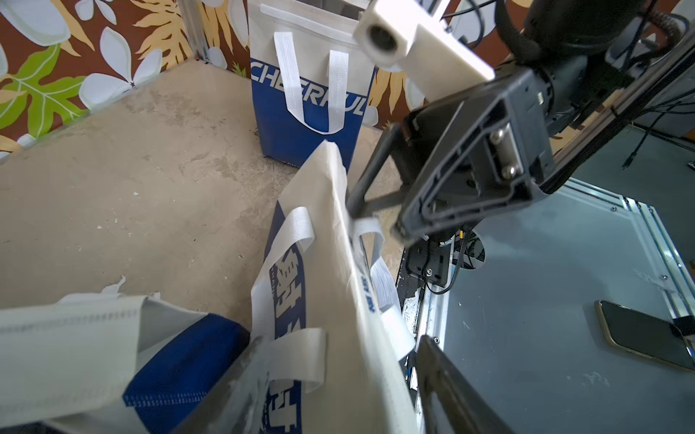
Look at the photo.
distance camera pixel column 544, row 126
Report lengths in centimetres. Just the number.
Answer:
14.3
Looking at this photo, is pixel column 532, row 239 farther from the camera than pixel column 217, row 306?
Answer:
Yes
Is pixel column 343, row 132 less than 30 cm from the camera?
Answer:
No
